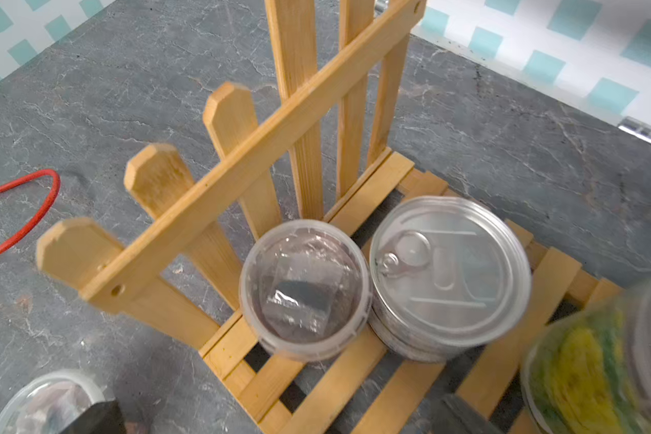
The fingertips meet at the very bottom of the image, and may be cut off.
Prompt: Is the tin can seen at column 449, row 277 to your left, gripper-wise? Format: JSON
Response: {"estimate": false}

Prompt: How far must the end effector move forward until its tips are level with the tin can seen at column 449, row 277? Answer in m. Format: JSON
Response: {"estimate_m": 0.086}

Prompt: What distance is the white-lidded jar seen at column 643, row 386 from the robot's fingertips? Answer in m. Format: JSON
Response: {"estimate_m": 0.128}

